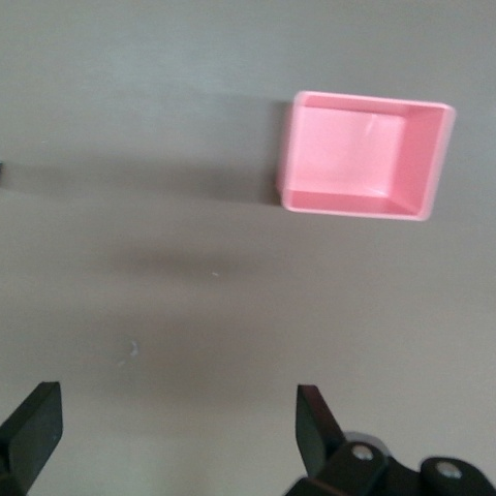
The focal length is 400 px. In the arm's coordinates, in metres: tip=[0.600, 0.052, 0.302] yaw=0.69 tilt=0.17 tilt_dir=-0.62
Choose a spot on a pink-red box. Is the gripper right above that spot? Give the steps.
Pink-red box: at (365, 156)
Going straight down, the gripper lands at: (184, 229)
Gap right in the picture ≈ 0.202 m
Gap up in the picture ≈ 0.078 m
Picture right, in the arm's axes = (cos(yaw), sin(yaw)) = (cos(0.69), sin(0.69)) = (0.771, 0.637)
Picture up, in the arm's axes = (-sin(yaw), cos(yaw)) = (-0.637, 0.771)
Move = gap right * picture right + gap up * picture up = 0.202 * (0.771, 0.637) + 0.078 * (-0.637, 0.771) = (0.106, 0.189) m
Goal = tip + move = (0.600, 0.052) + (0.106, 0.189) = (0.706, 0.241) m
Distance to move = sqrt(0.106^2 + 0.189^2) = 0.217 m
Lined up (within 0.02 m)? 0.217 >= 0.02, so no
